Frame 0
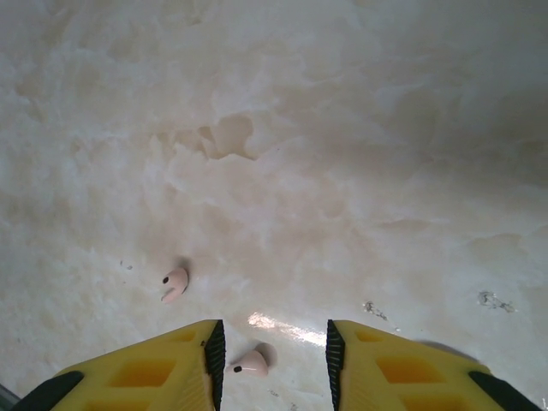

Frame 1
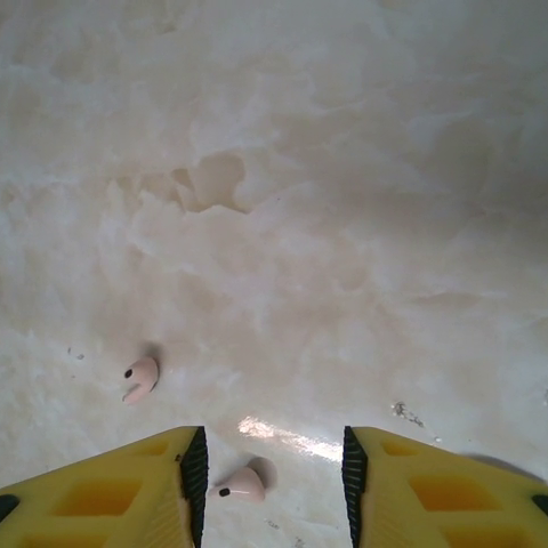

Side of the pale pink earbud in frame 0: left.
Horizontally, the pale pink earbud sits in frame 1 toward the left.
